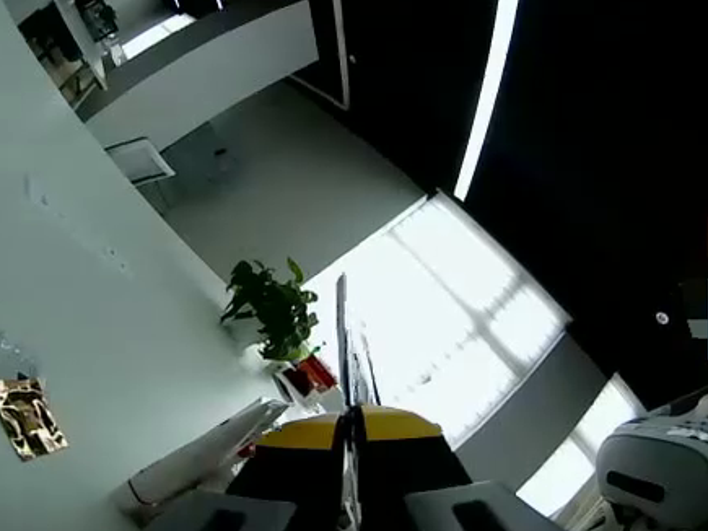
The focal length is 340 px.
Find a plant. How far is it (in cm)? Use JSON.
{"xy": [277, 305], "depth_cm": 109.4}
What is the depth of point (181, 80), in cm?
236.9
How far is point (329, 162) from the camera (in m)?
3.31
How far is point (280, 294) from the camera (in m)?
1.11
